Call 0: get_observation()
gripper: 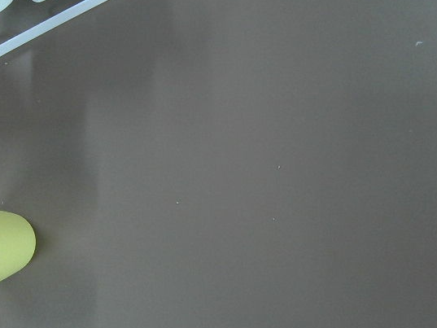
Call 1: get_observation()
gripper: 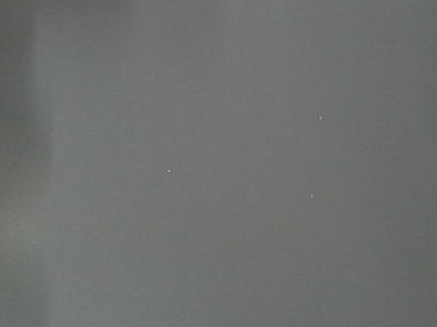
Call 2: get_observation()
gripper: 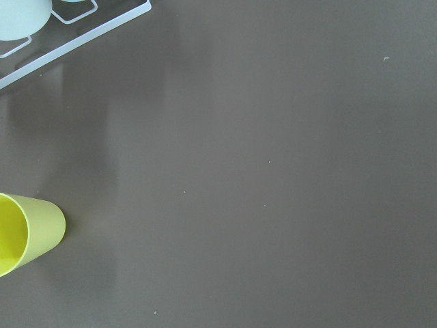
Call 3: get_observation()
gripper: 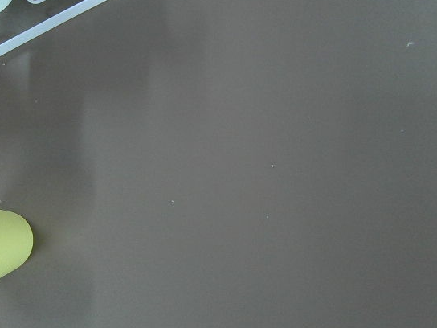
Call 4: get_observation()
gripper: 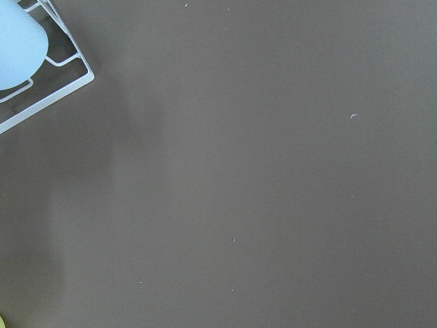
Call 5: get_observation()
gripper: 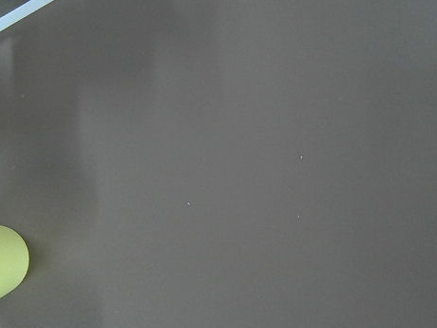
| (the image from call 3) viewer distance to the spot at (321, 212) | 348 mm |
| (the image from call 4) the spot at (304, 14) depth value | 426 mm |
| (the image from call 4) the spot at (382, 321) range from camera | 358 mm |
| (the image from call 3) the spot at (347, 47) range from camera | 363 mm |
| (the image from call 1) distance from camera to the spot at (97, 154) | 357 mm |
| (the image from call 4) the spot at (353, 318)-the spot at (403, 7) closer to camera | The spot at (353, 318) |
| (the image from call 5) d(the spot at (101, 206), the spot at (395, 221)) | 240 mm |
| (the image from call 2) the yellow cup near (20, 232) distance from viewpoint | 353 mm |
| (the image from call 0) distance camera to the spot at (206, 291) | 342 mm |
